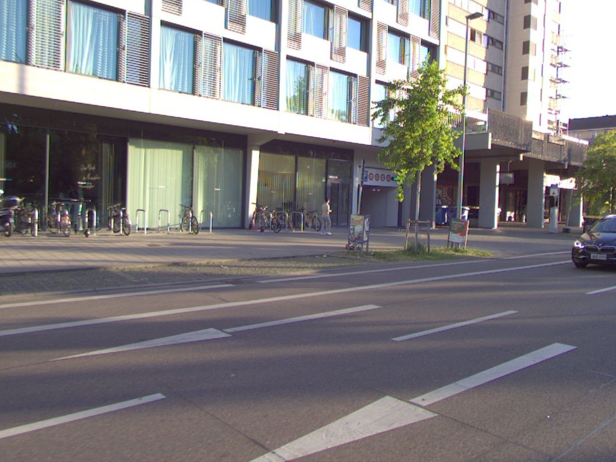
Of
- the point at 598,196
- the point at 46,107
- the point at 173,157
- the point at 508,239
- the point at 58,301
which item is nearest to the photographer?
the point at 58,301

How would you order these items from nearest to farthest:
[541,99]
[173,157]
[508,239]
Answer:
[508,239]
[173,157]
[541,99]

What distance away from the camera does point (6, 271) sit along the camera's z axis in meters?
9.87

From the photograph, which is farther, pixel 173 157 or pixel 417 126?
pixel 173 157

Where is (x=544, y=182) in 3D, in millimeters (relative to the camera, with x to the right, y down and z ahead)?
(18276, -3632, 38832)

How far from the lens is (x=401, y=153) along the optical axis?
1634 cm

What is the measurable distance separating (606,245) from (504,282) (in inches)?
201

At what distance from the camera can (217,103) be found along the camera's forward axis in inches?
747

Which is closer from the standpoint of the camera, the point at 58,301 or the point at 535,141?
the point at 58,301

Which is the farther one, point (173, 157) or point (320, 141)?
point (173, 157)

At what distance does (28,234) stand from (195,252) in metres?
6.19

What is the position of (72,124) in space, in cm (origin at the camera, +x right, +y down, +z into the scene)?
(-854, -373, 1769)

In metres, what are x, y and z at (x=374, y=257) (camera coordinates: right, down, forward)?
(2.03, 0.78, 15.37)

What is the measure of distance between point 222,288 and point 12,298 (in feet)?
11.6

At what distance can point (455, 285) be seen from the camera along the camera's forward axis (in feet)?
34.1

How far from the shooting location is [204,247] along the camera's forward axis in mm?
15056

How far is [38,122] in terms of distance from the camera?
55.6 feet

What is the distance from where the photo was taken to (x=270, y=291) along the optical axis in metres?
9.32

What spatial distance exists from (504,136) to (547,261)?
1324 cm

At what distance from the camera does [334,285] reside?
10198 mm

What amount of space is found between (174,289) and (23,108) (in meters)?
11.3

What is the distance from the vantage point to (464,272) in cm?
1278

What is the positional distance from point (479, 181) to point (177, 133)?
30035 mm
